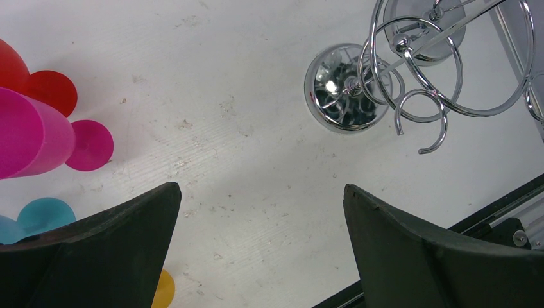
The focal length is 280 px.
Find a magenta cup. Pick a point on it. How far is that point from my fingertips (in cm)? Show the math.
Where the fingertips would meet: pixel (260, 189), depth ≈ 14.9 cm
Magenta cup: pixel (36, 131), depth ≈ 24.3 cm
Forward = object depth − fingertip depth = 24.3 − 14.9 = 9.4 cm
Right of the fingertips ≈ -20.2 cm
Down from the fingertips ≈ -4.0 cm
Distance = √(forward² + right² + down²) = √(9.4² + (-20.2)² + (-4.0)²) = 22.6 cm
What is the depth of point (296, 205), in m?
0.445
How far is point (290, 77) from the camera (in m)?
0.448
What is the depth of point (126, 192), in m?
0.406
